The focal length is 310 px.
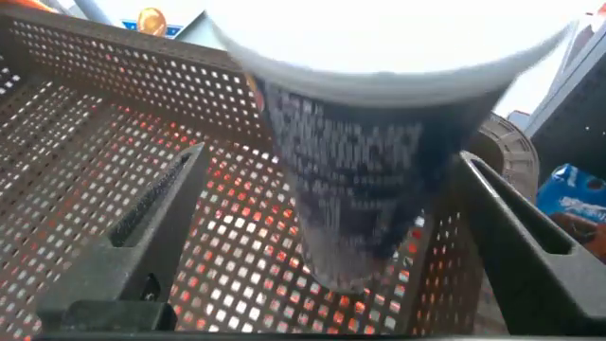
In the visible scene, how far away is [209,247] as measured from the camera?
0.242m

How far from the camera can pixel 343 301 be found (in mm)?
213

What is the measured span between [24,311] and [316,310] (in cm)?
21.8

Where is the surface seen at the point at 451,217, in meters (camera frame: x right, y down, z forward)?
(0.099, 0.029, 0.204)

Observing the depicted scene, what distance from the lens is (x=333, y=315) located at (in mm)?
209

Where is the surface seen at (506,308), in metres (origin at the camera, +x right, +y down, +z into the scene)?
(0.058, 0.038, 0.087)

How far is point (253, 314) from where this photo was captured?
0.215m

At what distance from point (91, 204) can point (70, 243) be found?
0.037 metres

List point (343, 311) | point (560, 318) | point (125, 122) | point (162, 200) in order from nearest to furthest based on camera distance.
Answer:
point (560, 318)
point (162, 200)
point (343, 311)
point (125, 122)

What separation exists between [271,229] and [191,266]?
6.6 cm

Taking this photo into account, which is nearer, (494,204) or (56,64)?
(494,204)

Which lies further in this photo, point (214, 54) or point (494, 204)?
point (214, 54)

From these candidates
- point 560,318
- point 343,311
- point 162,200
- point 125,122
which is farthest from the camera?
point 125,122

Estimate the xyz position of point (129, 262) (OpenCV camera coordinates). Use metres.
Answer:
(-0.040, 0.021, 0.073)

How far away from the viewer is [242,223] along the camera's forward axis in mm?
251

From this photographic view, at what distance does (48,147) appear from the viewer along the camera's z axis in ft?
1.032

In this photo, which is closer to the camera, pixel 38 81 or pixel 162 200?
pixel 162 200

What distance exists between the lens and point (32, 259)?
0.833 feet

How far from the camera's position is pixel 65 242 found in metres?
0.259

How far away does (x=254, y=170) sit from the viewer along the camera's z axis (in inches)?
10.80

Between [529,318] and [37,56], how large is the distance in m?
0.450

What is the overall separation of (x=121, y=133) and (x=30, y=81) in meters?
0.148
